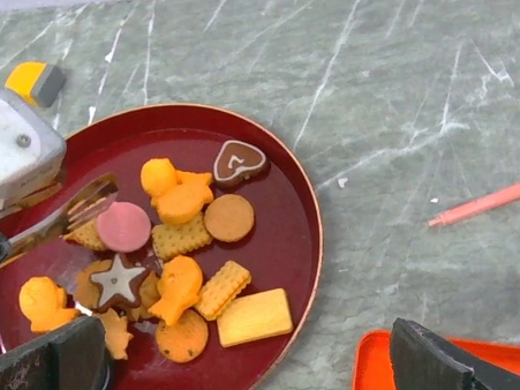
Quick check: fingertips to the orange cookie located at [182, 338], along the approach axis, how far?
A: 73 mm
B: 26 mm
C: 122 mm
D: 44 mm
Answer: C: 122 mm
need to line the fingers up with the orange cookie located at [182, 338], which way, left or right?
A: left
B: right
Answer: A: left
In a straight line, how far is the small yellow block located at [257, 319] from the fingertips?
A: 395 mm
B: 224 mm
Answer: B: 224 mm
